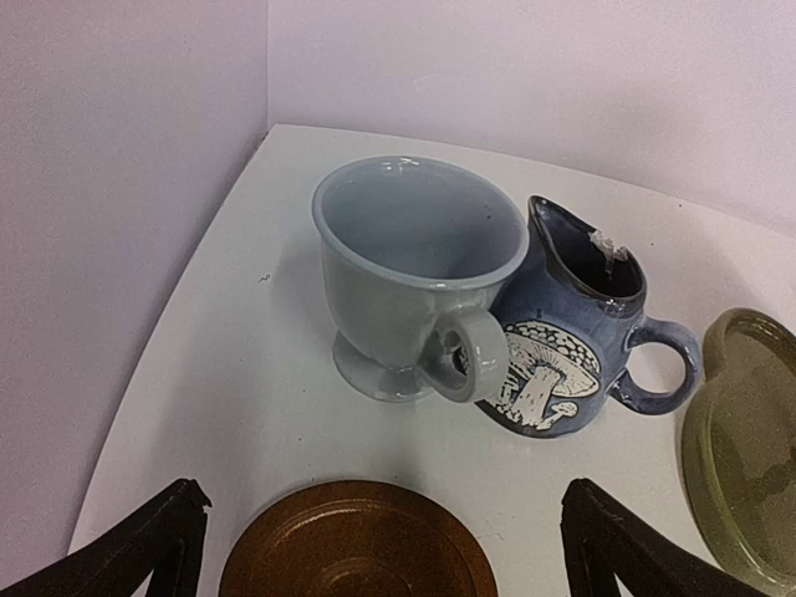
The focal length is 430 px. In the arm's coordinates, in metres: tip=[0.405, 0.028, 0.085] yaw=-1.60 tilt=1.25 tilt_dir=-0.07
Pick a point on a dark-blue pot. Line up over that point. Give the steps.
Dark-blue pot: at (566, 337)
Where the gripper would land: (360, 560)
Gap right in the image ≈ 0.080 m
Gap up in the image ≈ 0.078 m
Image right, in the arm's axes = (cos(yaw), sin(yaw)) = (cos(-1.60), sin(-1.60)) = (-0.029, -1.000)
Image up, in the arm's axes = (-sin(yaw), cos(yaw)) = (1.000, -0.029)
Move = gap right · image right + gap up · image up = 0.080 · (-0.029, -1.000) + 0.078 · (1.000, -0.029) = (0.076, -0.082) m
Target = tip + move = (0.405, 0.028) + (0.076, -0.082) = (0.481, -0.054) m
Distance to move = √(0.076² + (-0.082)²) = 0.112 m
Lined up to begin with (within 0.02 m)? 0.112 ≥ 0.02, so no
